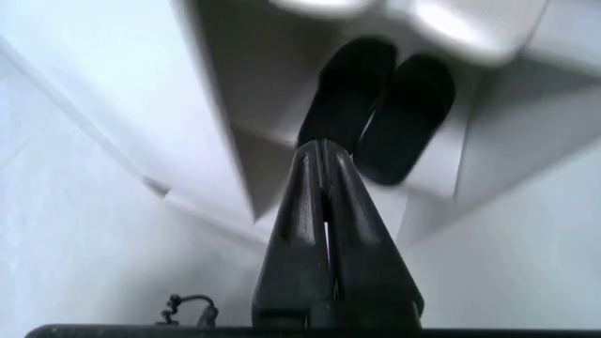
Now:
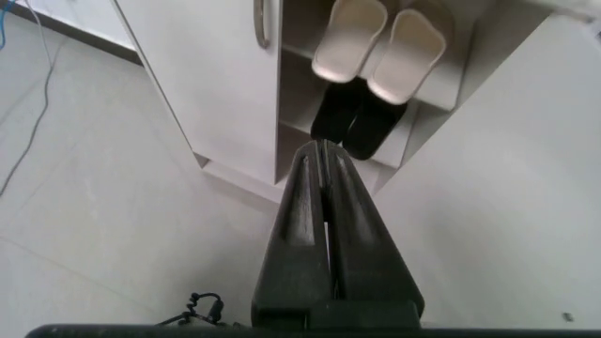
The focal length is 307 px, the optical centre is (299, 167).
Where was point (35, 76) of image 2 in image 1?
out of view
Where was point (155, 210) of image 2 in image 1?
[102, 245]
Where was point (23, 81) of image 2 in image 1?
out of view
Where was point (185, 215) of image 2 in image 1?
[140, 251]
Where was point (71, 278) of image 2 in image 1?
out of view
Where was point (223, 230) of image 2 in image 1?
[188, 271]
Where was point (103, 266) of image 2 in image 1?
[25, 325]
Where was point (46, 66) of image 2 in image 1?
out of view
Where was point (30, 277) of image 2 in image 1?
out of view
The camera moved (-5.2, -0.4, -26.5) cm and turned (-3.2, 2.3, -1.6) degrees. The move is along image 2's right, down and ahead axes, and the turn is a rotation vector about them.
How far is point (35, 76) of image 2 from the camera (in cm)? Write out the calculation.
Same point in image 1: out of view, so can't triangulate
Depth by eye ≈ 123.2 cm
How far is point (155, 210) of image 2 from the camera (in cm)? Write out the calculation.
Same point in image 1: (102, 245)
Lens distortion: small
Corrected for the turn = (102, 245) rotated by (3.2, -2.3, 1.6) degrees = (85, 223)
Shift in x = 85 - 155 = -70 px
Pixels from centre = 85 - 299 = -214 px
Depth = (focal length × move right - pixels from centre × move ahead) / shift = (307 × (-5.2) - (-214) × (-26.5)) / (-70) = (-1596.4 - 5671) / (-70) = -7267.4 / (-70) = 103.8 cm
